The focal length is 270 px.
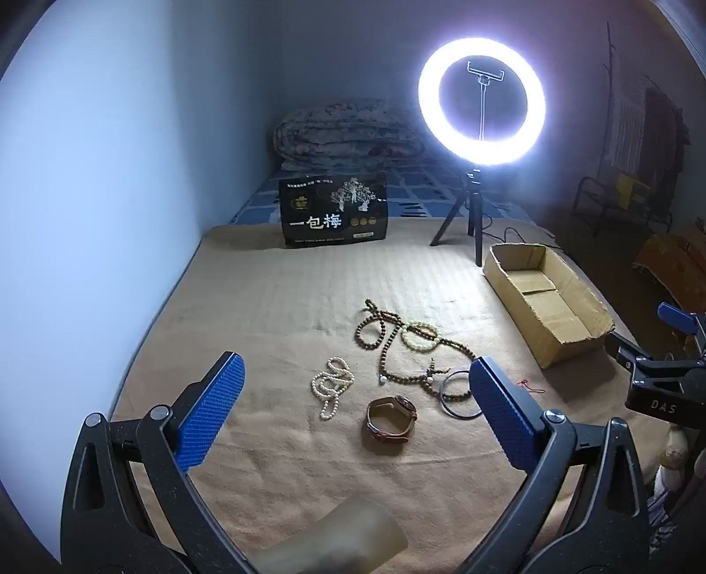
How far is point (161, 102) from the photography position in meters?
0.383

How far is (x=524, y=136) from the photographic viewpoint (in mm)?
410

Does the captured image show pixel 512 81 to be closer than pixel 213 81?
Yes

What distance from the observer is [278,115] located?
4.057ft

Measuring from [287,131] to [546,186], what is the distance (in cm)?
196.4

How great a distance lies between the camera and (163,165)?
1.456 feet

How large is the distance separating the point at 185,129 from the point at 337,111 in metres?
0.766

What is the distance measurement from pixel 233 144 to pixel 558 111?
2170mm

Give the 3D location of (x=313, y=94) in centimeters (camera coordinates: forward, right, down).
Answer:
(133.0, -23.5, -109.3)

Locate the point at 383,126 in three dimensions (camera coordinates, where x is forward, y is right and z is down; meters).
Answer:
(1.105, 0.140, -0.702)

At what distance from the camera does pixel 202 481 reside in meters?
0.216

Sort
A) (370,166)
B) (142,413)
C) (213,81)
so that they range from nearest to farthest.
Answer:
(142,413)
(213,81)
(370,166)

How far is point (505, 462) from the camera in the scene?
22.9 cm

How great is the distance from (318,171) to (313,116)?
265 mm

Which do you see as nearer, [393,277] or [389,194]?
[393,277]

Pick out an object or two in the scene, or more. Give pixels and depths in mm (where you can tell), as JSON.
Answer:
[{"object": "long brown bead necklace", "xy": [388, 345]}, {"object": "folded quilt", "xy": [349, 133], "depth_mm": 1121}, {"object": "white pearl strand", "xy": [331, 389]}, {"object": "tan blanket", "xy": [274, 318], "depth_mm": 435}, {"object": "pale bead bracelet", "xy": [420, 337]}, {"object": "thin dark bangle", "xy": [459, 394]}]

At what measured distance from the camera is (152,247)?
43.6 cm

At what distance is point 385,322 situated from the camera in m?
0.428
